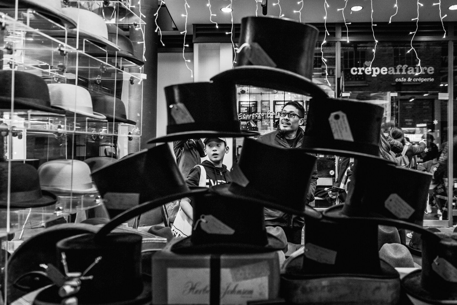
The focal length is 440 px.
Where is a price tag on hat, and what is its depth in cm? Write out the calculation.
Position in the image: (398, 207)
Edge pixels: (387, 198), (410, 215)
Span in pixels = √((410 - 387)² + (215 - 198)²) = 29 px
True span ≈ 5.9 cm
Distance from the camera = focal length × true span / span in pixels = 440 × 5.9 / 29 = 89.5 cm
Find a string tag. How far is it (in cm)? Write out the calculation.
Position in the image: (213, 225)
Edge pixels: (197, 220), (234, 232)
Span in pixels = √((234 - 197)² + (232 - 220)²) = 39 px
True span ≈ 7.9 cm
Distance from the camera = focal length × true span / span in pixels = 440 × 7.9 / 39 = 89.1 cm
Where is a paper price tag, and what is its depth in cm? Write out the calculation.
Position in the image: (320, 254)
Edge pixels: (304, 249), (335, 259)
Span in pixels = √((335 - 304)² + (259 - 249)²) = 33 px
True span ≈ 6.6 cm
Distance from the camera = focal length × true span / span in pixels = 440 × 6.6 / 33 = 88.0 cm
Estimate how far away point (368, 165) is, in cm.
91.7
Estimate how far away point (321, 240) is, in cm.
89.8
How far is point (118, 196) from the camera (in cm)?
92.5
